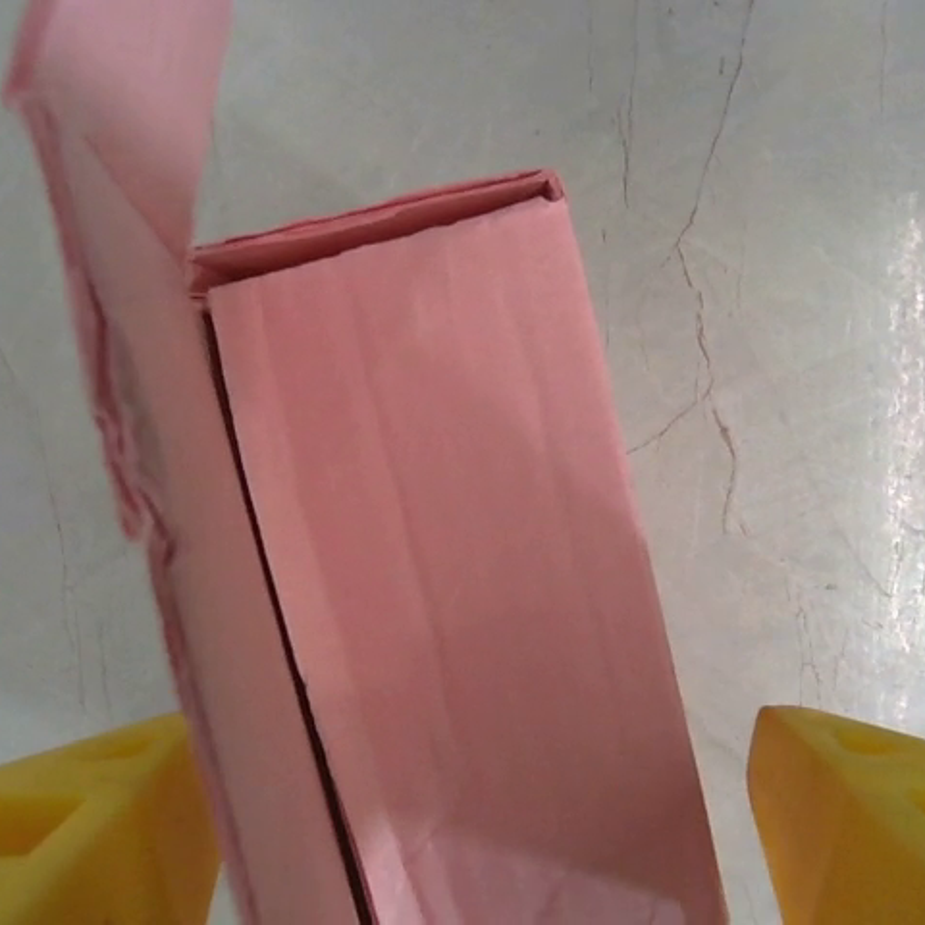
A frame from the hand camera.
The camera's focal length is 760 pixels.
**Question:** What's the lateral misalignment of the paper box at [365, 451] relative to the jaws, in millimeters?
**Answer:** 13mm to the left

